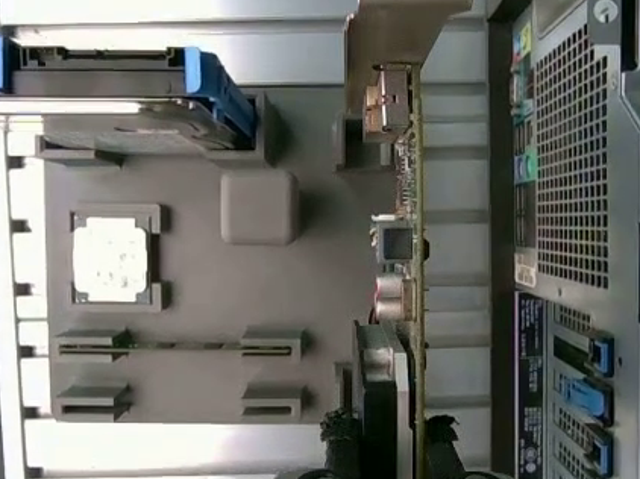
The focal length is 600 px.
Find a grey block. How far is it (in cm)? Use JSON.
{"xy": [260, 199], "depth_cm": 22.9}
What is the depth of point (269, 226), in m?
0.229
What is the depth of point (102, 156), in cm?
33.7
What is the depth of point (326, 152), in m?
0.369
